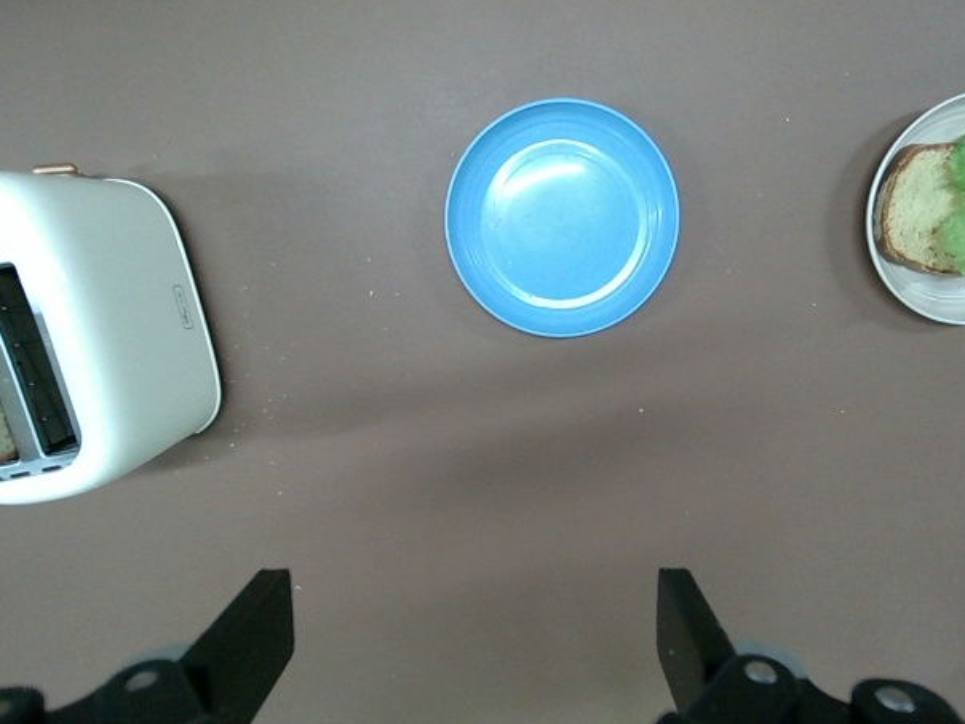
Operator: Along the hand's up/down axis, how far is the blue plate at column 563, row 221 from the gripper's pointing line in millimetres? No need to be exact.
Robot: up: 138 millimeters
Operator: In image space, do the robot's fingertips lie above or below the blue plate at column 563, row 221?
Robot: below
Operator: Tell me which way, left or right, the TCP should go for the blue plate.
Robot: right
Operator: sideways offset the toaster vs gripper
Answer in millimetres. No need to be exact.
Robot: left: 267 millimeters
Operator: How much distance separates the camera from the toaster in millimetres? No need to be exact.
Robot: 416 millimeters
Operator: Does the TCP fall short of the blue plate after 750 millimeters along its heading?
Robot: no
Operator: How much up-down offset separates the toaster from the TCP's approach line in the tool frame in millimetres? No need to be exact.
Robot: up: 28 millimeters
